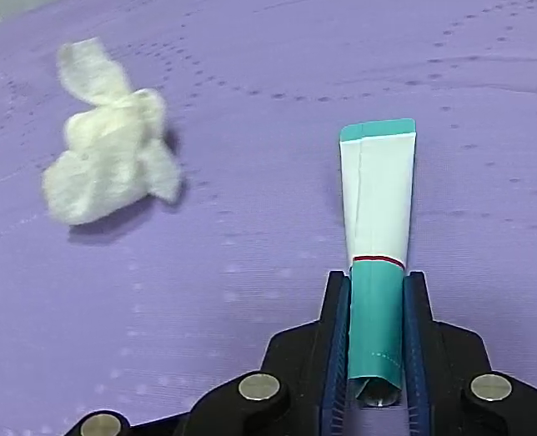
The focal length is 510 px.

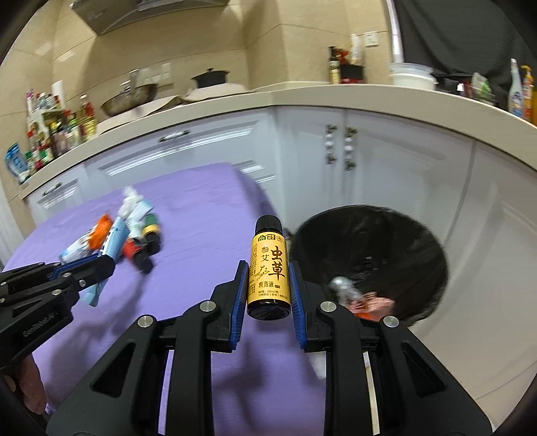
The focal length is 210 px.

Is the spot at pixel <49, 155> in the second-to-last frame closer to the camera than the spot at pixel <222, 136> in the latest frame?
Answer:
yep
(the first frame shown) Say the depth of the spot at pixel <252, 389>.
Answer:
~80 millimetres
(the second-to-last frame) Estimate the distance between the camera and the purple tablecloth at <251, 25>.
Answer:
~240 millimetres
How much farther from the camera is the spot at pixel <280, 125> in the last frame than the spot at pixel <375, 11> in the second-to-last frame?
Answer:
573 millimetres
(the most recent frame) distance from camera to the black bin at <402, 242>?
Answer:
~355 millimetres
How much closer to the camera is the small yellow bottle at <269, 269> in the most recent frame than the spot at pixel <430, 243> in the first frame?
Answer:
32 millimetres
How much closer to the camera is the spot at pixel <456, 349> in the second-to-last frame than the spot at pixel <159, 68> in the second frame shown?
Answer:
739 millimetres
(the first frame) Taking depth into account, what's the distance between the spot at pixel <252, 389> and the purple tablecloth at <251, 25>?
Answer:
~201 millimetres
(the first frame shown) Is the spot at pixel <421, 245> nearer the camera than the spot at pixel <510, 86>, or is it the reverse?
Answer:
the spot at pixel <421, 245>
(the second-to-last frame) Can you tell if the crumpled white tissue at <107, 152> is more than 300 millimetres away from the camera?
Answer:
nope
